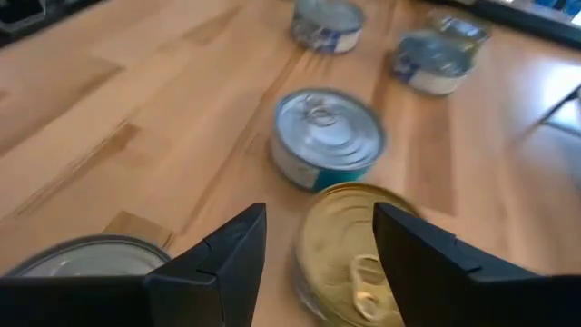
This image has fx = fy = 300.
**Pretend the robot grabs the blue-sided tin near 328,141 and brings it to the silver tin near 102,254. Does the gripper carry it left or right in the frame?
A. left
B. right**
A

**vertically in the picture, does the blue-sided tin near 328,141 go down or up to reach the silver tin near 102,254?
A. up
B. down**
B

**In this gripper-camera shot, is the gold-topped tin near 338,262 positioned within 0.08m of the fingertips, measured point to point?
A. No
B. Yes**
B

